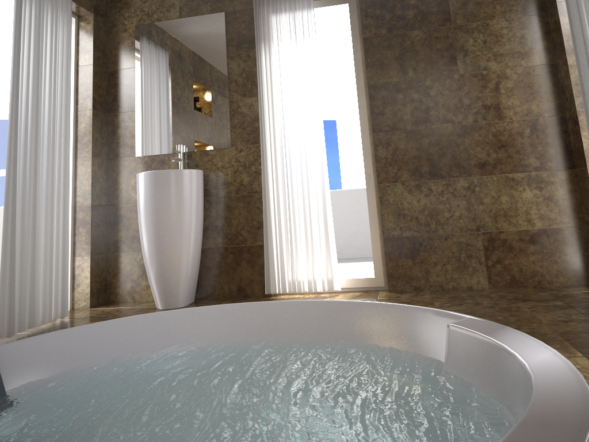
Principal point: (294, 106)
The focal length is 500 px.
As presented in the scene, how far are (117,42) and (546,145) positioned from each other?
3.30 meters

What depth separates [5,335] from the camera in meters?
2.66

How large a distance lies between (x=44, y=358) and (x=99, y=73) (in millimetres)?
2551

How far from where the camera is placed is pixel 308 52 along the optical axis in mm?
3706

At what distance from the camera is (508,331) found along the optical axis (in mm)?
1425

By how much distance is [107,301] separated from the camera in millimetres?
3684

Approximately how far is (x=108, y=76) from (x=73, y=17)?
1.71 ft

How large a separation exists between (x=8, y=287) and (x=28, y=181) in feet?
1.96

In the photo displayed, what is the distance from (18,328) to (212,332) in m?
1.43

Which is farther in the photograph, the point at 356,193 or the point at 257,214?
the point at 356,193

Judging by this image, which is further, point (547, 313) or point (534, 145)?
point (534, 145)

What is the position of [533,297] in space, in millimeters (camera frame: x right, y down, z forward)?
(1369, 1091, 2847)

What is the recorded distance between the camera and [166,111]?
3.86 m

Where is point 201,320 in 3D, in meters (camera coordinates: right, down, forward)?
(-0.39, 0.89, 2.08)

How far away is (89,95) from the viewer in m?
3.80

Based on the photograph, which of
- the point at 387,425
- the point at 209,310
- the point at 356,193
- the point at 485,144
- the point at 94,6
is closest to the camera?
the point at 387,425

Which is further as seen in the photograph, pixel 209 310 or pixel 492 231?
pixel 492 231

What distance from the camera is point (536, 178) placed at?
3248 millimetres

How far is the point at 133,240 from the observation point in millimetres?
3730

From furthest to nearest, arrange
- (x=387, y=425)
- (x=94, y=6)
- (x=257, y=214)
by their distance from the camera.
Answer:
(x=94, y=6)
(x=257, y=214)
(x=387, y=425)

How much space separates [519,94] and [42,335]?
119 inches

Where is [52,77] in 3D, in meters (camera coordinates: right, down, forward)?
(-1.61, -0.19, 3.31)

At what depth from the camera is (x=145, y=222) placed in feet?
10.8
